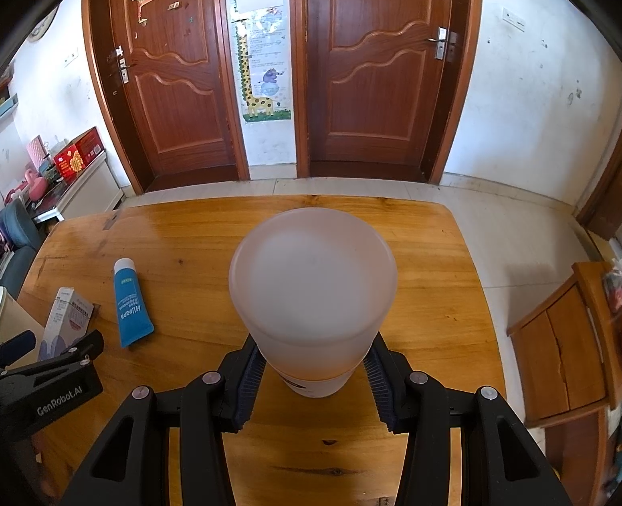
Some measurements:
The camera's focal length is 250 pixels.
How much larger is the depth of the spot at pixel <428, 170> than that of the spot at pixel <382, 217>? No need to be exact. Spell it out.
One hundred seventeen centimetres

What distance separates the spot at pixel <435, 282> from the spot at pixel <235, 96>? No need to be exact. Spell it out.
One hundred twenty-seven centimetres

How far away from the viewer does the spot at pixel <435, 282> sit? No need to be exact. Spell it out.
Nineteen centimetres

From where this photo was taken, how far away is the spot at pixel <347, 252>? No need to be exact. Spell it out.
Seven centimetres

